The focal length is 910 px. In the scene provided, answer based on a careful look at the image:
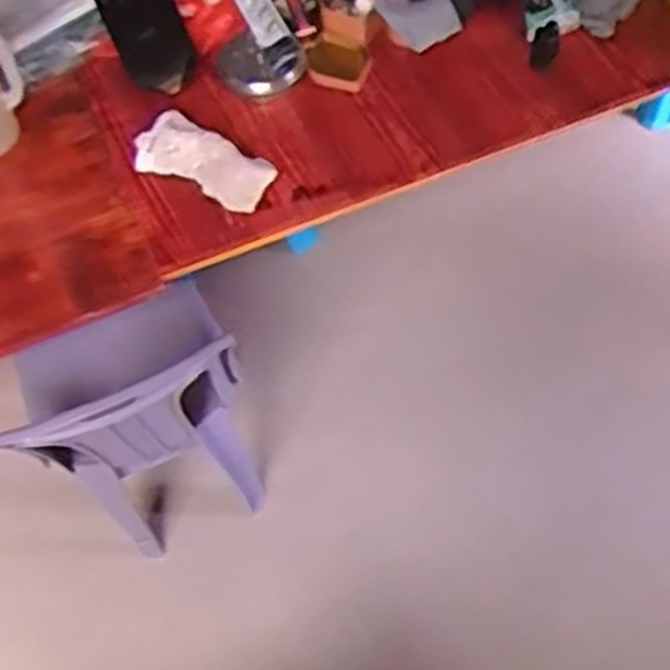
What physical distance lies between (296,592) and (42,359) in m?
0.61

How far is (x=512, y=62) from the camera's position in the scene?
159.1cm

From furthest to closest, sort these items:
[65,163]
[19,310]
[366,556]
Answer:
[366,556], [65,163], [19,310]

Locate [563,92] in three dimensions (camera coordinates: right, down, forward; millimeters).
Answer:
(391, -414, 1546)

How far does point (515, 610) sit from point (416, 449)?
34.9 centimetres

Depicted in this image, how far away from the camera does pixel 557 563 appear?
5.316 feet

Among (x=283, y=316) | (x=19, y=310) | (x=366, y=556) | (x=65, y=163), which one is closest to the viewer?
(x=19, y=310)

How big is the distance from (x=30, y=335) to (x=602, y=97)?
3.273 ft

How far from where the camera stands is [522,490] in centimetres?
167.4

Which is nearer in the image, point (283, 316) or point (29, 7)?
point (29, 7)

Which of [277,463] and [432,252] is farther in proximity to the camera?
[432,252]

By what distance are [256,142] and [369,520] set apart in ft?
2.31

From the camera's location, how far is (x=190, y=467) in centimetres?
172.3

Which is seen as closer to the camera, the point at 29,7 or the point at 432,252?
the point at 29,7

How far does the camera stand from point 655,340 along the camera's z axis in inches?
90.39

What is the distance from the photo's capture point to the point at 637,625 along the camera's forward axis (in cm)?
155.2

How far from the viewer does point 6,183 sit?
4.986 feet

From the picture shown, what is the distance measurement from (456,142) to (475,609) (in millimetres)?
827

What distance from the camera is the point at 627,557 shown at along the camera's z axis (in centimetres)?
159.3

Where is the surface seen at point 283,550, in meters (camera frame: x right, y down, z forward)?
(-0.094, 0.402, 1.705)

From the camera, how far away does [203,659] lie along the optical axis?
5.535 feet

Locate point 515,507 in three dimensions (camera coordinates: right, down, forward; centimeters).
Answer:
(33.5, 32.2, 166.8)

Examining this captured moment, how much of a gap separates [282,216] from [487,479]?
63.1 cm
